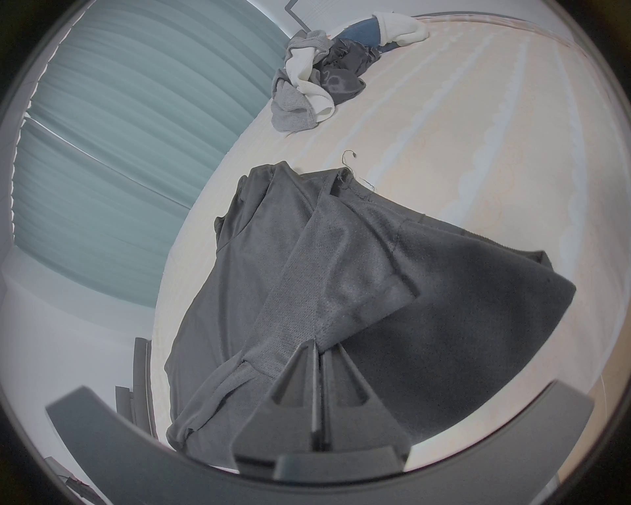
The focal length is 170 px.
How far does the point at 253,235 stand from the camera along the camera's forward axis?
22.6 cm

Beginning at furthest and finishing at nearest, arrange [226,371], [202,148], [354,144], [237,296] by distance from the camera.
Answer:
1. [202,148]
2. [237,296]
3. [354,144]
4. [226,371]

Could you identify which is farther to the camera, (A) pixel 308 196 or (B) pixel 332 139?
(B) pixel 332 139

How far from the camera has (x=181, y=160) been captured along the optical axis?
1.056m

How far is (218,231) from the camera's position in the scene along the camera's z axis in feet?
0.984

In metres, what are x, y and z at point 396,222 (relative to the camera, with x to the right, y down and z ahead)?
(0.054, -0.020, 0.105)

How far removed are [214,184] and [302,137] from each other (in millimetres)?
642

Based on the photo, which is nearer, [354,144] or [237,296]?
[354,144]

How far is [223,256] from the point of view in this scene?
0.257 m

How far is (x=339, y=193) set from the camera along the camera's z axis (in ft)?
0.508

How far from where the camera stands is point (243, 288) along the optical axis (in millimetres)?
198

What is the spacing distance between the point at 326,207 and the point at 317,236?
0.024m

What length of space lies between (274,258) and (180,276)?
54.1 cm

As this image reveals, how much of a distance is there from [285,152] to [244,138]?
0.665 meters

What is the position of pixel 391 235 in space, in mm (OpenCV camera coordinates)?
(51, -12, 107)

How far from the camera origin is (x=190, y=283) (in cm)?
38.1

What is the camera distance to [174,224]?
1322 mm

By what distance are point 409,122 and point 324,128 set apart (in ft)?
0.465

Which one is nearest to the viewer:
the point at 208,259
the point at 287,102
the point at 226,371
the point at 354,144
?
the point at 226,371

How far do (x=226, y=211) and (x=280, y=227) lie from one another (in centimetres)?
25.5

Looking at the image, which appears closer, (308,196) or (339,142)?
(308,196)

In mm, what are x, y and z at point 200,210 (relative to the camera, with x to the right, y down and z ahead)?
(-526, -195, 679)

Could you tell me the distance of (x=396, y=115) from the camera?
149 millimetres
